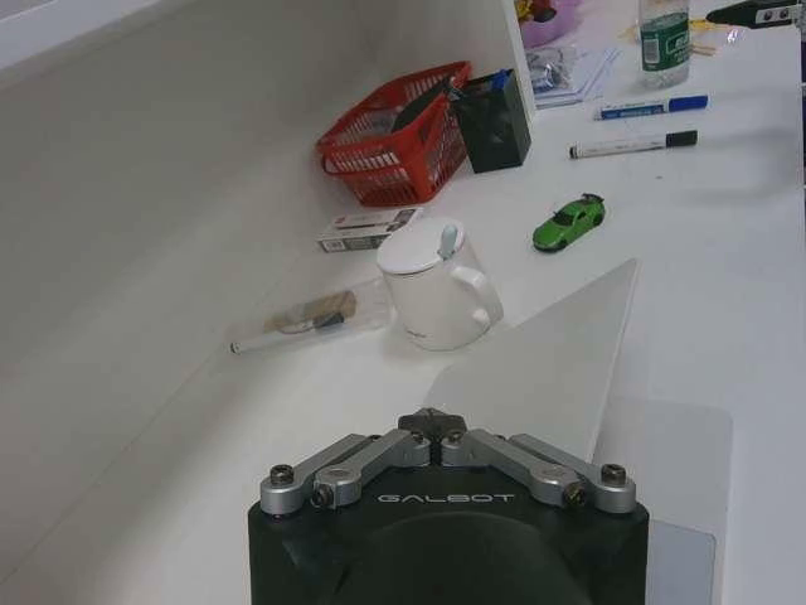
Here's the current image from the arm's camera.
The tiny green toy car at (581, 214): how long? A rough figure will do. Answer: 3 inches
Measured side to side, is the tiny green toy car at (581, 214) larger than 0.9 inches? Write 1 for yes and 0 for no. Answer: 1
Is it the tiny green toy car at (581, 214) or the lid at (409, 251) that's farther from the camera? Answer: The tiny green toy car
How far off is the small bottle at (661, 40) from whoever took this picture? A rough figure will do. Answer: 26 inches
